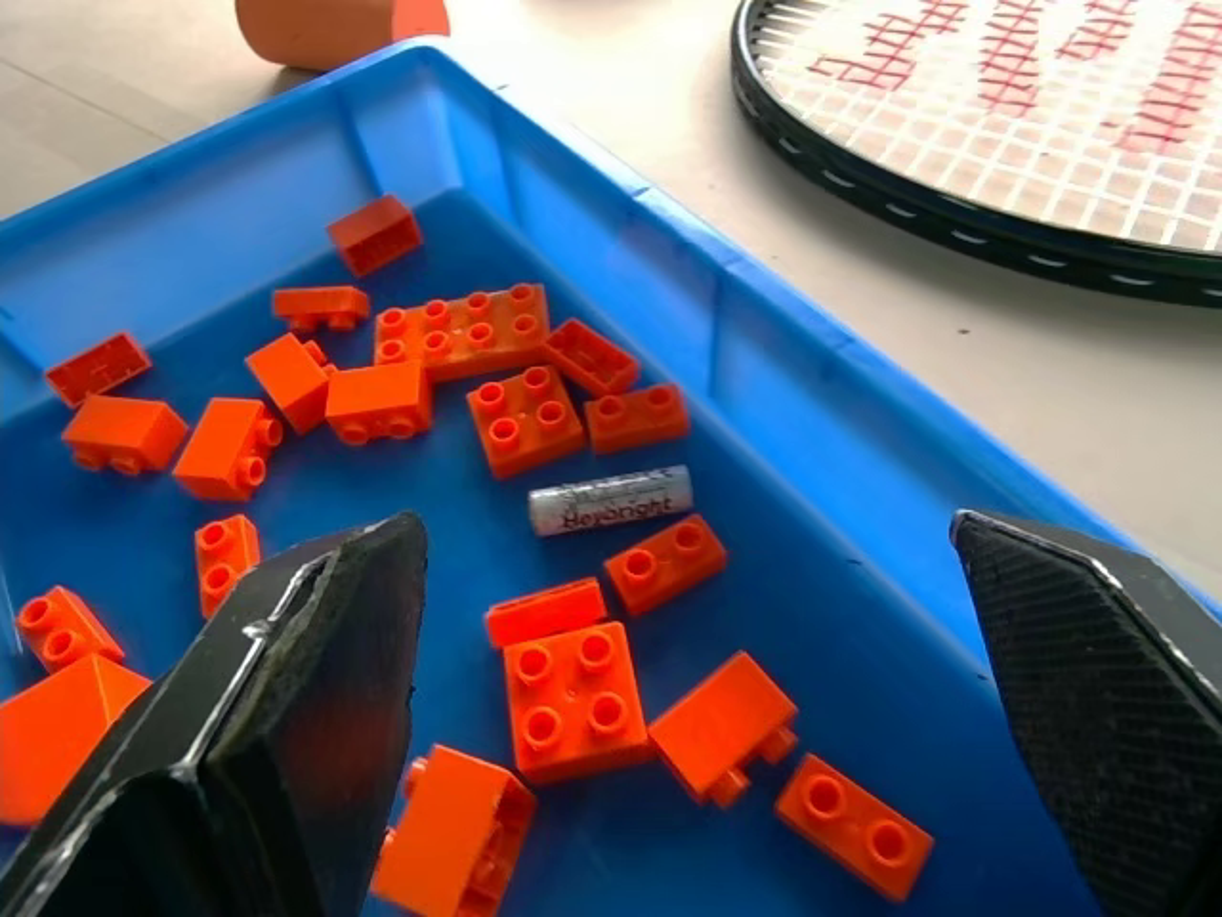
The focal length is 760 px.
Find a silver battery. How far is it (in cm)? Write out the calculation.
Location: (642, 495)
Opposite edges: (529, 515), (689, 487)
Size in pixels = √((689 − 529)² + (515 − 487)²) = 162 px
Real size ≈ 4.4 cm
Depth = focal length × real size ÷ size in pixels = 760 × 4.4 ÷ 162 = 20.6 cm
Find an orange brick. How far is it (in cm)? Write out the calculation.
Location: (825, 807)
Opposite edges: (835, 857), (875, 798)
Size in pixels = √((875 − 835)² + (857 − 798)²) = 71 px
Real size ≈ 1.4 cm
Depth = focal length × real size ÷ size in pixels = 760 × 1.4 ÷ 71 = 15.0 cm
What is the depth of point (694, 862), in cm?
15.7
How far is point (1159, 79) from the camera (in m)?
0.28
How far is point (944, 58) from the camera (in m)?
0.31
